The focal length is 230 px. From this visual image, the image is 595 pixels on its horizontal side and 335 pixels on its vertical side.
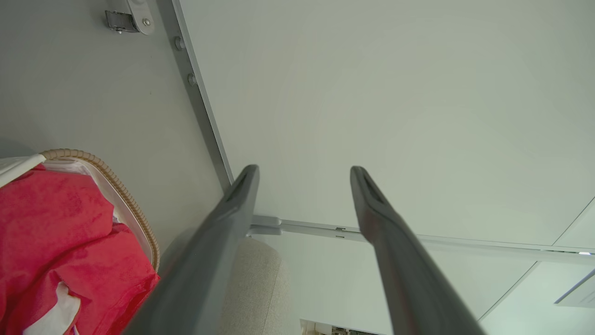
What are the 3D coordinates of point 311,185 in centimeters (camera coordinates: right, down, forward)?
(4.4, 9.2, 78.7)

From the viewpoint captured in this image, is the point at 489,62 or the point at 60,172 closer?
the point at 60,172

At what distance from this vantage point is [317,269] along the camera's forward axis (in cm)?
111.4

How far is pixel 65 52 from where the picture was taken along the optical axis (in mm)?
367

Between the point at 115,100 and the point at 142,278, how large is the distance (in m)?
0.366

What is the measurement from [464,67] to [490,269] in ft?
2.629

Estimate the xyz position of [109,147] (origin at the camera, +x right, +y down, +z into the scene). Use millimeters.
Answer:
(-398, -25, 456)

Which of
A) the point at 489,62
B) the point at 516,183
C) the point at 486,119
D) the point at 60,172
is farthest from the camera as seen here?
the point at 516,183

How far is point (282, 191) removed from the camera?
32.74 inches

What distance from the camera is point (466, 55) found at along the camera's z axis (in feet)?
1.496

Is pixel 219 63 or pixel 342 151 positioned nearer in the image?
pixel 219 63

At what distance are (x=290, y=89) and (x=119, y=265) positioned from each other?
506 millimetres

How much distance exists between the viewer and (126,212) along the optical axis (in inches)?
14.41

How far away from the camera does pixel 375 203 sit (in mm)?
80

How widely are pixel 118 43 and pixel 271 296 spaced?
67.4 cm

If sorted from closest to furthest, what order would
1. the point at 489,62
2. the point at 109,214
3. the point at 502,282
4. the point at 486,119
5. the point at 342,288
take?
the point at 109,214, the point at 489,62, the point at 486,119, the point at 502,282, the point at 342,288

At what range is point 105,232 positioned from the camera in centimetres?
31.7

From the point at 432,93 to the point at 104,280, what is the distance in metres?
0.710

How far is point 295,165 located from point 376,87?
34.3cm

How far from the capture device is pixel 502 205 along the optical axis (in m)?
0.646

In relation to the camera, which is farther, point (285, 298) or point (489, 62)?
point (285, 298)

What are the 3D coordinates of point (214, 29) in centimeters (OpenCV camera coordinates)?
(-20.6, -31.7, 54.0)

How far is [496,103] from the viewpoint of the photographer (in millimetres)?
492
